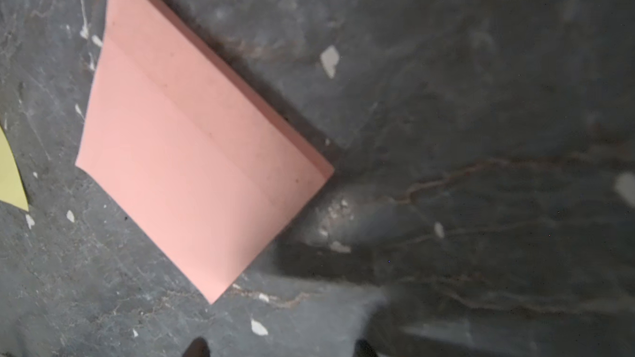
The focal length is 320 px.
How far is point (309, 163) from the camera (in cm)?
8.4
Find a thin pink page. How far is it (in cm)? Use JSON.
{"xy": [192, 153], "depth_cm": 10.1}
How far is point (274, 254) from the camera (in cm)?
10.7
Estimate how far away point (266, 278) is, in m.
0.11
